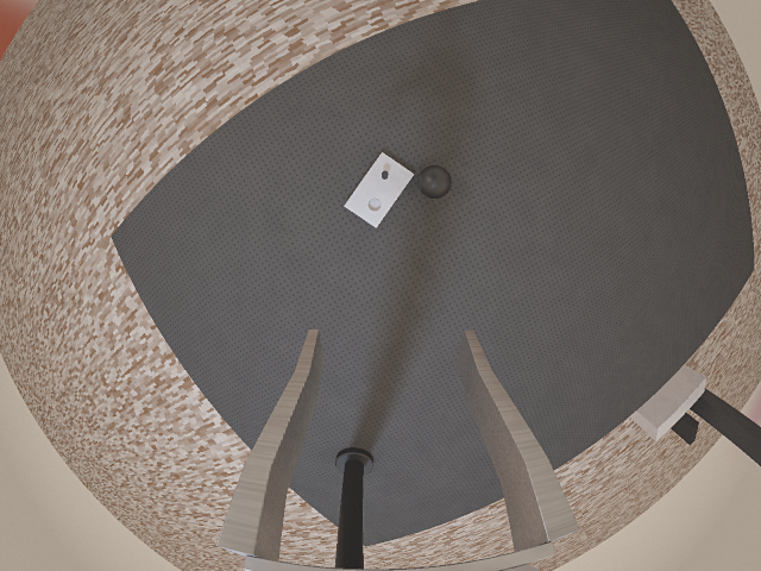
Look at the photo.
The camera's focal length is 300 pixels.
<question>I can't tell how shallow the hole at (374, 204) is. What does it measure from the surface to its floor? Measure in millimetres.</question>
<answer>roughly 12 millimeters</answer>
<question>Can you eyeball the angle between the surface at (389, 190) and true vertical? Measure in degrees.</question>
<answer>roughly 90°</answer>
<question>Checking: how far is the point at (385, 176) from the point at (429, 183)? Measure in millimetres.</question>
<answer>roughly 70 millimeters</answer>
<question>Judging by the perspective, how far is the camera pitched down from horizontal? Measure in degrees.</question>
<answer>roughly 77°</answer>
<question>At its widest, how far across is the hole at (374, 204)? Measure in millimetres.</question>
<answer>roughly 22 millimeters</answer>
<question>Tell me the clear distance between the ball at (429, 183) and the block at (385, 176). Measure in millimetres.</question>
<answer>roughly 7 millimeters</answer>
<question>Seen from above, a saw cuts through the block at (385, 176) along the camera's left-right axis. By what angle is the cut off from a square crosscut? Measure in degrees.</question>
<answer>roughly 38°</answer>
